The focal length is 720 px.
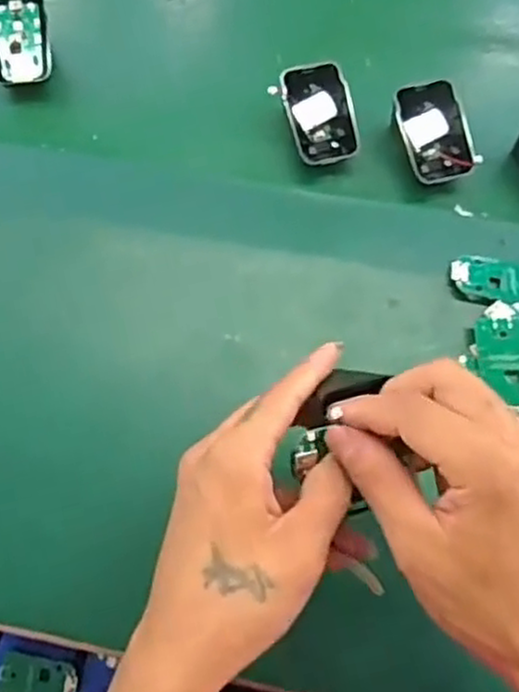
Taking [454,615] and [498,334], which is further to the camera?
[498,334]

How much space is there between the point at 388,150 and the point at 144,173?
6.99 inches

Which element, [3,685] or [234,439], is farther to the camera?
[3,685]

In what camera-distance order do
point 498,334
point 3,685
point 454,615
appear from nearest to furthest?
point 454,615 < point 498,334 < point 3,685

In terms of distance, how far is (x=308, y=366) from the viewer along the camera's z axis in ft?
1.14

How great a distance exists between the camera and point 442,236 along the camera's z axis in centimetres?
49.0

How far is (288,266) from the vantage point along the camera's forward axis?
0.48 metres

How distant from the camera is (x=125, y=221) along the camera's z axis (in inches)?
18.95

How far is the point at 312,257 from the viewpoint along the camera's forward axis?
1.583ft

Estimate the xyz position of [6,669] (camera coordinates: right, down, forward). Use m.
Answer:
(-0.203, 0.253, 0.592)

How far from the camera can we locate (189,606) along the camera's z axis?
0.975ft

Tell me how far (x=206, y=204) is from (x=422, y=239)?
14.9cm

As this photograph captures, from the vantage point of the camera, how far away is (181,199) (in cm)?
49.4

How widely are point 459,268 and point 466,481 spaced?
212 mm

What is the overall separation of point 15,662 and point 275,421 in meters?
0.40

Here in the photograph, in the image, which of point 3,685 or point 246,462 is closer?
point 246,462

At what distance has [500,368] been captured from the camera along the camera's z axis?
44.6 cm

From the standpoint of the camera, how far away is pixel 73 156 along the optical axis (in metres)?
0.49

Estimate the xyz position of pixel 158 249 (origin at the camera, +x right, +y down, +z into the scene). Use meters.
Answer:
(-0.070, -0.067, 0.478)

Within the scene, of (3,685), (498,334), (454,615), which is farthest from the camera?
(3,685)

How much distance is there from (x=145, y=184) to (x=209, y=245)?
0.07 m

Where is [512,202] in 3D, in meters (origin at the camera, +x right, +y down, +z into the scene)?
(0.173, -0.102, 0.502)

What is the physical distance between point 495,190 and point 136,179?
0.830ft
